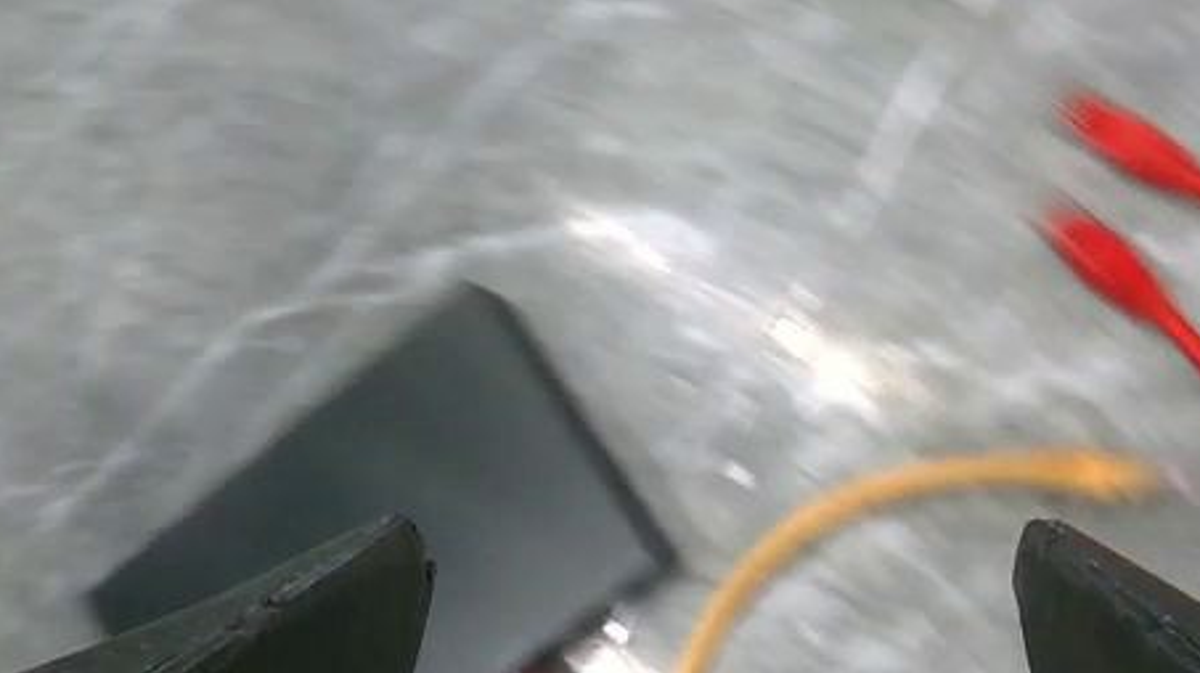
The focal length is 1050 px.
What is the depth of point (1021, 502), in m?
0.28
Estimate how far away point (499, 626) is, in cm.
28.4
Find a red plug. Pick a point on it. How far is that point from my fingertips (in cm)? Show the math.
Where the fingertips would meet: at (716, 545), depth ~ 14.9 cm
Red plug: at (1108, 128), depth ~ 28.0 cm
Forward = object depth - fingertip depth = 28.0 - 14.9 = 13.1 cm
Right of the fingertips ~ 10.1 cm
Down from the fingertips ~ -9.6 cm
Distance = sqrt(forward**2 + right**2 + down**2) = sqrt(13.1**2 + 10.1**2 + (-9.6)**2) = 19.1 cm
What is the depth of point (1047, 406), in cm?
28.3
